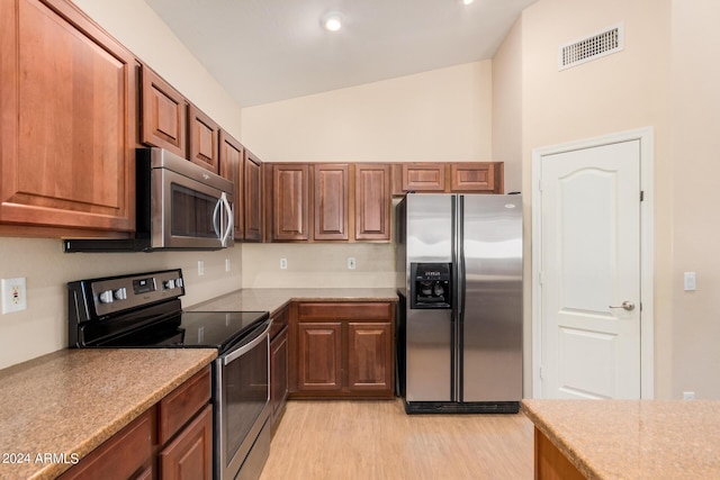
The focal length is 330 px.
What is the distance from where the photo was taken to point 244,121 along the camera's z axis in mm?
3492

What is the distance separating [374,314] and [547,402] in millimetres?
1919

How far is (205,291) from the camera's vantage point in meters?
2.65

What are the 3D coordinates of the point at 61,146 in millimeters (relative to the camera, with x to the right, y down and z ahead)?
(-934, -292, 1042)

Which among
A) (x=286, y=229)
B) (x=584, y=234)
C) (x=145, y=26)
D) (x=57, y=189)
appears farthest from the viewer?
(x=286, y=229)

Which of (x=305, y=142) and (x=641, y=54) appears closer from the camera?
(x=641, y=54)

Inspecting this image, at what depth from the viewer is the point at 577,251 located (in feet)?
8.25

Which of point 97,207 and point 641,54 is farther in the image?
point 641,54

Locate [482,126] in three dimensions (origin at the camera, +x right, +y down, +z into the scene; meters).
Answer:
(1.27, -1.18, 3.47)

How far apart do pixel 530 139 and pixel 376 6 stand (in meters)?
1.57

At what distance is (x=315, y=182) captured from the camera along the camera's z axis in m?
3.18

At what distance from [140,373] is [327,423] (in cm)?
177

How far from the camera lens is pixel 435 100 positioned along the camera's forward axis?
11.4ft

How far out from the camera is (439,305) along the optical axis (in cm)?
267

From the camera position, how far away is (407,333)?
8.84ft

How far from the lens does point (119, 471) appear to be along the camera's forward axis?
891 mm

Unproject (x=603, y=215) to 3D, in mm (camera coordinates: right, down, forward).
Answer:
(1765, -179, 2414)

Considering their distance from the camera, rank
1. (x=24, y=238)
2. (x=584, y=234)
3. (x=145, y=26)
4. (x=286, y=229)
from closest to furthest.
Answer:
1. (x=24, y=238)
2. (x=145, y=26)
3. (x=584, y=234)
4. (x=286, y=229)

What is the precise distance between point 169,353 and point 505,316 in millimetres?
2353

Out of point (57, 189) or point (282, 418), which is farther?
point (282, 418)

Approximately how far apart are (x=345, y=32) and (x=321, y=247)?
196 centimetres

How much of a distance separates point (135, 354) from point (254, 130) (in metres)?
2.71

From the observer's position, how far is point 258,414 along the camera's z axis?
190 cm
